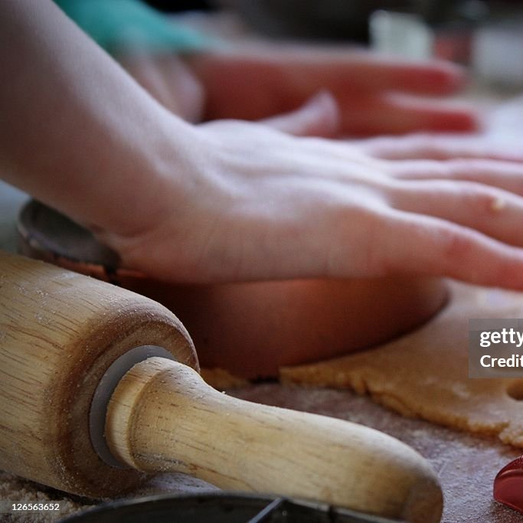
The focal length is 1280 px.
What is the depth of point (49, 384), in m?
0.290
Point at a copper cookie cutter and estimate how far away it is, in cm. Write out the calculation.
Position in the image: (250, 307)
Edge pixels: (21, 251), (419, 326)
Apparent size = √((419 - 21)² + (326 - 251)²) = 405 px
Physical size ≈ 11.7 cm
Depth = focal length × physical size / apparent size = 1280 × 11.7 / 405 = 37.0 cm
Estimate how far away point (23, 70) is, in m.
0.311
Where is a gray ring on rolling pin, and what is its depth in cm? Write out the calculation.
Position in the image: (108, 390)
Edge pixels: (93, 447), (138, 347)
Apparent size = √((138 - 93)² + (447 - 347)²) = 110 px
Physical size ≈ 2.6 cm
Depth = focal length × physical size / apparent size = 1280 × 2.6 / 110 = 30.3 cm
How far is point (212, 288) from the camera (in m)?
0.360
